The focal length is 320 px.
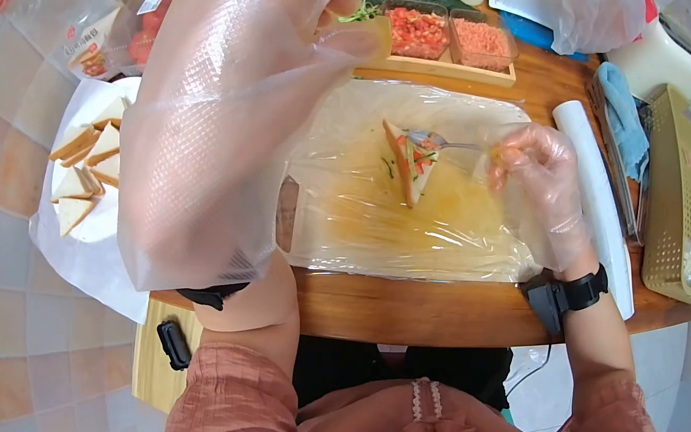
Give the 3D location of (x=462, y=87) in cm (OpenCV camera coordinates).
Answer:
(15.8, -17.4, 39.2)

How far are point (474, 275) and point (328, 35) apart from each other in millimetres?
302

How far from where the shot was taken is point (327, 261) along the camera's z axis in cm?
34.3

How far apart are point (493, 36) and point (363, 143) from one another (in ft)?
0.824

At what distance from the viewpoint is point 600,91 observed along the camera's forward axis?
35.4cm

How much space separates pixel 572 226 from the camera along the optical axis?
0.246 metres

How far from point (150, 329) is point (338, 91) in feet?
2.053

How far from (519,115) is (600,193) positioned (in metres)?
0.155

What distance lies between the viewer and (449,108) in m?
0.376

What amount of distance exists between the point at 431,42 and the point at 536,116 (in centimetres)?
18.4

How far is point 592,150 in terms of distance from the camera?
0.324m

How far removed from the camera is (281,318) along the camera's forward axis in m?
0.267

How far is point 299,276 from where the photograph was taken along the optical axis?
1.135 ft

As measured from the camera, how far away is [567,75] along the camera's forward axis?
1.325 ft

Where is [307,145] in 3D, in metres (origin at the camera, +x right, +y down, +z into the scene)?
(-0.045, -0.082, 0.369)

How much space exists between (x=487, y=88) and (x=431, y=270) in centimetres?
26.5

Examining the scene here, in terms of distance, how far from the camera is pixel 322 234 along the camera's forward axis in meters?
0.349

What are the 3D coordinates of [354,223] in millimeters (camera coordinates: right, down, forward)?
(10, 9, 352)
